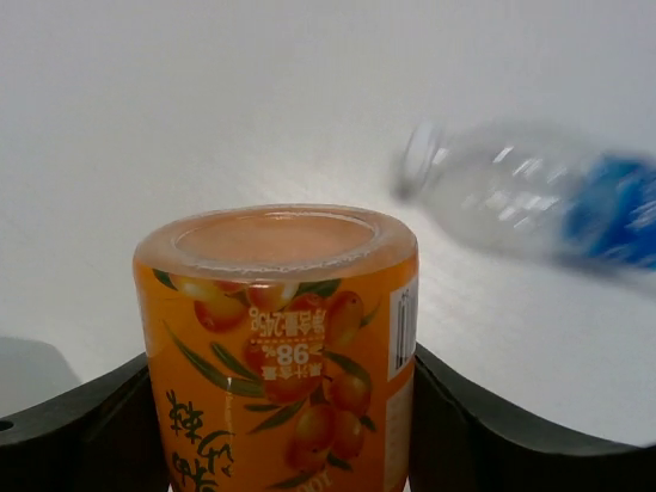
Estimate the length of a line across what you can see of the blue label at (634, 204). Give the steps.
Real size ≈ 5.3 cm
Endpoints: (620, 264), (645, 160)
Apparent size = √((645 - 620)² + (264 - 160)²) = 107 px
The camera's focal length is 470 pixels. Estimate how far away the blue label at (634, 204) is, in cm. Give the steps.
Depth = focal length × real size / apparent size = 470 × 5.3 / 107 = 23.3 cm
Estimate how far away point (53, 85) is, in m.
0.300
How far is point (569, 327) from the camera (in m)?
0.275
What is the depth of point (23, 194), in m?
0.299
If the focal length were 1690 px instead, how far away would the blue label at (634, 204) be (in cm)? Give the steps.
Depth = focal length × real size / apparent size = 1690 × 5.3 / 107 = 83.7 cm
